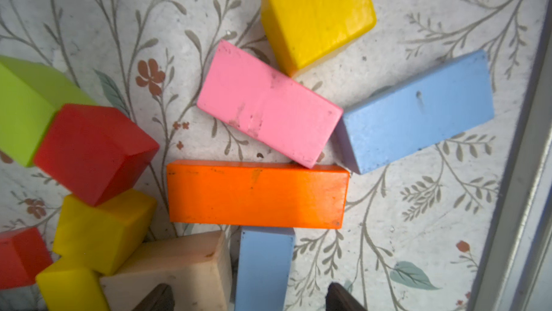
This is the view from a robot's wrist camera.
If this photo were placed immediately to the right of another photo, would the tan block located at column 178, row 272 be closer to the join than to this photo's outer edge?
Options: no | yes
yes

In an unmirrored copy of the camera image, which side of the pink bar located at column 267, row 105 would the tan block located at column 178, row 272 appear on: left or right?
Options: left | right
left

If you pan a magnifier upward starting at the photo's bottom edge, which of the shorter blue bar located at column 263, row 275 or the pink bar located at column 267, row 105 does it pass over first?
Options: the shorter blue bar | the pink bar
the shorter blue bar

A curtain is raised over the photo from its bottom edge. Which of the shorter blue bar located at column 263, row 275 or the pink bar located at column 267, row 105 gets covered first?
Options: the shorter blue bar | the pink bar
the shorter blue bar

